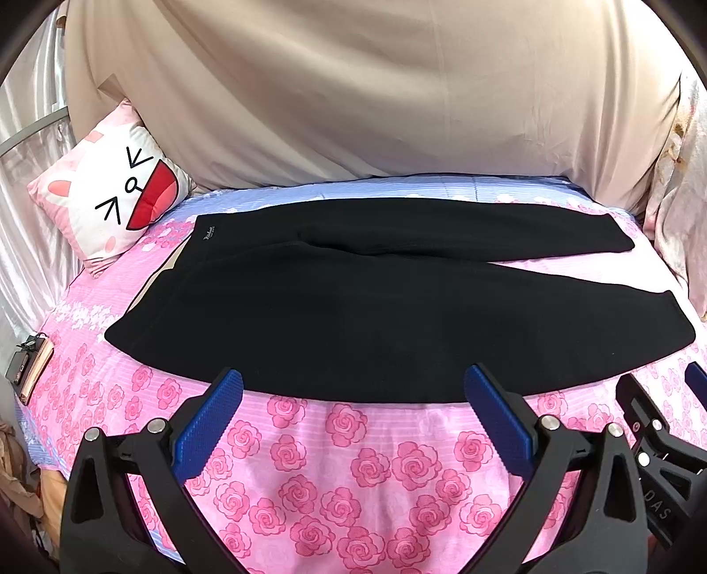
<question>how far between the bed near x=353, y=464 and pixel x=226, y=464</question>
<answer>approximately 0.106 metres</answer>
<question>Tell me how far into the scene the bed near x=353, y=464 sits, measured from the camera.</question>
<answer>approximately 0.175 metres</answer>
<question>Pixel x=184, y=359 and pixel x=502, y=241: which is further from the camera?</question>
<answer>pixel x=502, y=241</answer>
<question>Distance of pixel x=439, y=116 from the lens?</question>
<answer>approximately 0.366 metres</answer>
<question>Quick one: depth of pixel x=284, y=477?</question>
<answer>approximately 0.168 metres</answer>
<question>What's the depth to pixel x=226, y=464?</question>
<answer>approximately 0.173 metres</answer>
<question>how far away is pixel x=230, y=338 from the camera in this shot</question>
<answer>approximately 0.258 metres</answer>
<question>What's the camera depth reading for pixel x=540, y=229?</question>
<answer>approximately 0.356 metres</answer>
